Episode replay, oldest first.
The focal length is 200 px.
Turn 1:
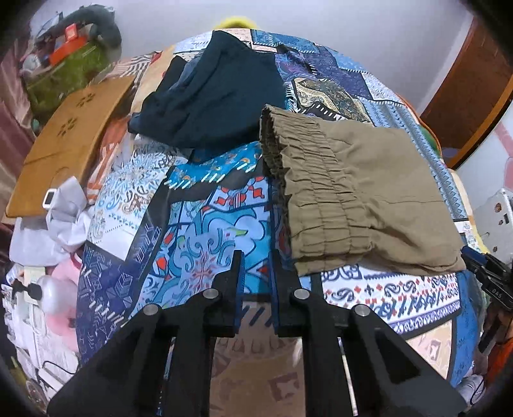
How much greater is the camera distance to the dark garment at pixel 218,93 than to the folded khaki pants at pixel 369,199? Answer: 18.8 cm
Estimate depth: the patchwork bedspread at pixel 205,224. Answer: 17.0 cm
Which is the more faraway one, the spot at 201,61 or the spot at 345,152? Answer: The spot at 201,61
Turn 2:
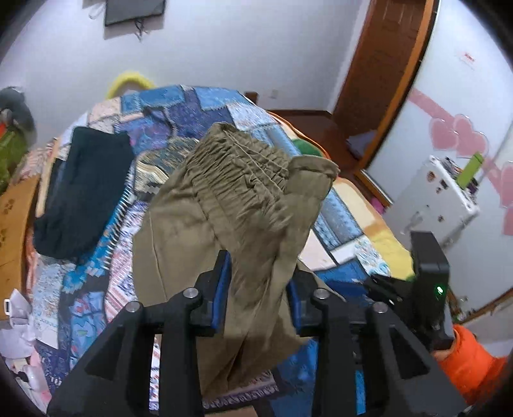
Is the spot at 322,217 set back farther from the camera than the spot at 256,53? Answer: No
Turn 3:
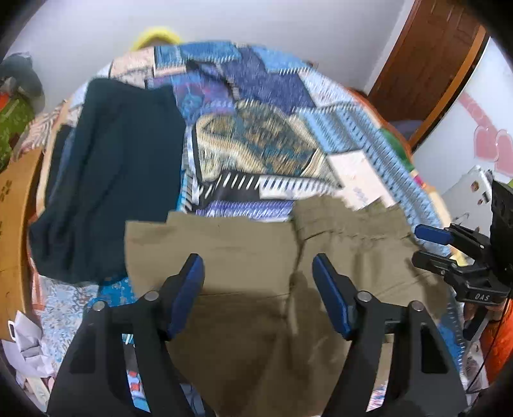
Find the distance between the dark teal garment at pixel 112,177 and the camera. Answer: 21.5 cm
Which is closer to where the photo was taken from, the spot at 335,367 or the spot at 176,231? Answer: The spot at 335,367
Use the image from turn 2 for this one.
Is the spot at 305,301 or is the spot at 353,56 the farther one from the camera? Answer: The spot at 353,56
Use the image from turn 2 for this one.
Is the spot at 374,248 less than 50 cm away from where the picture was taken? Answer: Yes
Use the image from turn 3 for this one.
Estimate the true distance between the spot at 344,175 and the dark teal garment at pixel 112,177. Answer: 37.0 cm
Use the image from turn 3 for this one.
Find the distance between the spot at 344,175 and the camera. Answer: 32.4 cm
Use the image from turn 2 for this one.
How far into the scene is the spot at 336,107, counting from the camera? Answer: 201.4 cm
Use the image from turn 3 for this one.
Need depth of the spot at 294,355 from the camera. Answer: 10.8 cm
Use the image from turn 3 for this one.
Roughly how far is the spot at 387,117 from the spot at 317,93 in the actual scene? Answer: 187.3 cm
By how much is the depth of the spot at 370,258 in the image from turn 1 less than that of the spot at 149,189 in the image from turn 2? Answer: 20.5 cm
